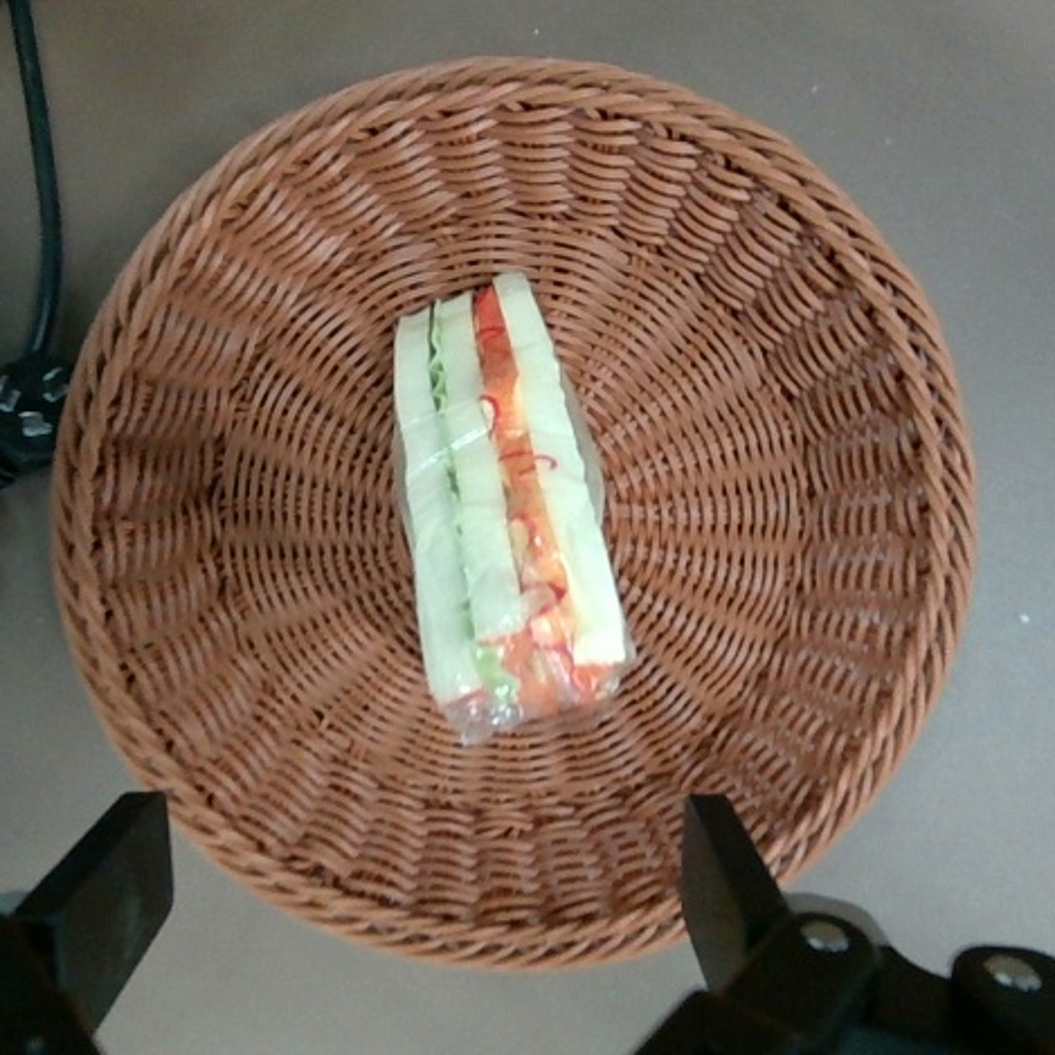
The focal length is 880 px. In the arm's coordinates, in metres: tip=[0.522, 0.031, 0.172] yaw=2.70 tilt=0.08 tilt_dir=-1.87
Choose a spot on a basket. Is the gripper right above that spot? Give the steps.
Basket: pixel (223, 496)
Where the gripper would land: (448, 734)
Offset right in the image ≈ -0.090 m
Offset up in the image ≈ 0.052 m
Image right, in the arm's axes = (cos(yaw), sin(yaw)) = (cos(2.70), sin(2.70)) = (-0.904, 0.427)
Image up, in the arm's axes = (-sin(yaw), cos(yaw)) = (-0.427, -0.904)
Move = offset right × image right + offset up × image up = -0.090 × (-0.904, 0.427) + 0.052 × (-0.427, -0.904) = (0.059, -0.085) m
New position = tip + move = (0.522, 0.031) + (0.059, -0.085) = (0.581, -0.054) m
Length of the move = √(0.059² + (-0.085)²) = 0.103 m
Lined up (within 0.02 m)? 0.103 ≥ 0.02, so no
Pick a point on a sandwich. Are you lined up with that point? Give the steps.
Sandwich: pixel (502, 505)
Where the gripper would land: (448, 734)
Offset right in the image ≈ 0.014 m
Offset up in the image ≈ 0.052 m
Image right, in the arm's axes = (cos(yaw), sin(yaw)) = (cos(2.70), sin(2.70)) = (-0.904, 0.427)
Image up, in the arm's axes = (-sin(yaw), cos(yaw)) = (-0.427, -0.904)
Move = offset right × image right + offset up × image up = 0.014 × (-0.904, 0.427) + 0.052 × (-0.427, -0.904) = (-0.035, -0.041) m
New position = tip + move = (0.522, 0.031) + (-0.035, -0.041) = (0.487, -0.010) m
Length of the move = √((-0.035)² + (-0.041)²) = 0.054 m
Lined up (within 0.02 m)? 0.054 ≥ 0.02, so no
